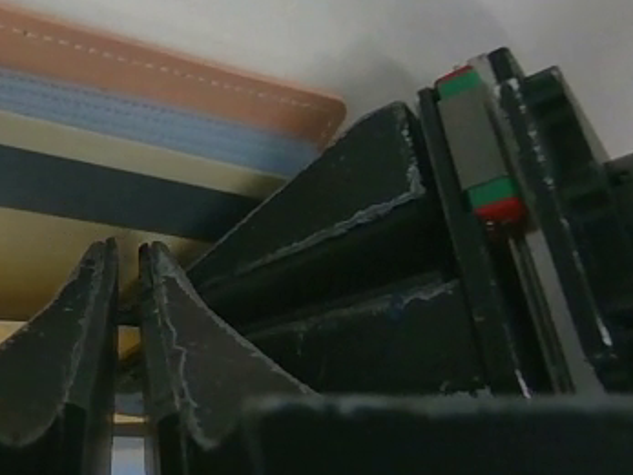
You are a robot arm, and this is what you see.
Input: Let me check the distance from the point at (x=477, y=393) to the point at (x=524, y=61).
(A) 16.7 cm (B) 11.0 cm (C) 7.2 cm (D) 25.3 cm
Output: B
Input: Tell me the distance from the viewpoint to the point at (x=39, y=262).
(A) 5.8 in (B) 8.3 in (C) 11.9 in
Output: A
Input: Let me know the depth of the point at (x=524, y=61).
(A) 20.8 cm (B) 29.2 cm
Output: A
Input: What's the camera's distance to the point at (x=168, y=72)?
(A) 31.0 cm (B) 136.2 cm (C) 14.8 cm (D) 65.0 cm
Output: C
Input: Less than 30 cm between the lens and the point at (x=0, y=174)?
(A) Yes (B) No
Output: A
